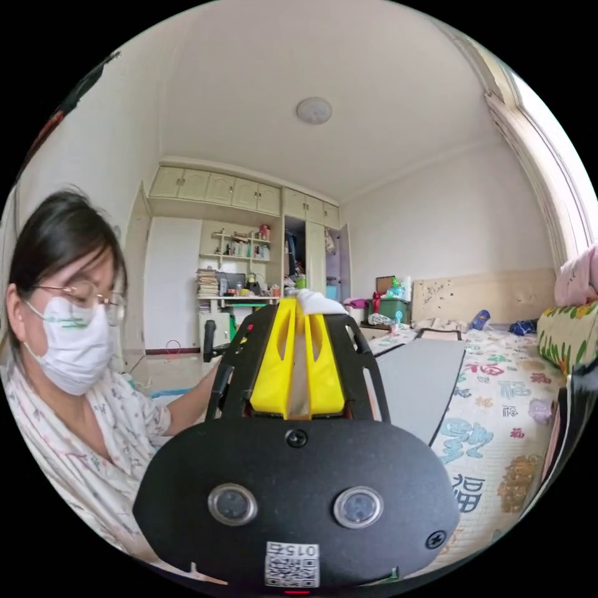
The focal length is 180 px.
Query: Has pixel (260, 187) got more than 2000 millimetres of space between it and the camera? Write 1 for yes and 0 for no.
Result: 1
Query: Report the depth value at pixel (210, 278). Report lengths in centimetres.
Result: About 283.0 centimetres
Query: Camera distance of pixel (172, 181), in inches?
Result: About 93.0 inches
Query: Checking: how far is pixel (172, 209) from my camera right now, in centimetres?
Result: About 270.5 centimetres
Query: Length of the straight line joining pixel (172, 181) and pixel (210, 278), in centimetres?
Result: About 214.5 centimetres
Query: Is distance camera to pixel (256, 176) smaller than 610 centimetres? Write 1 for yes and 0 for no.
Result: 1
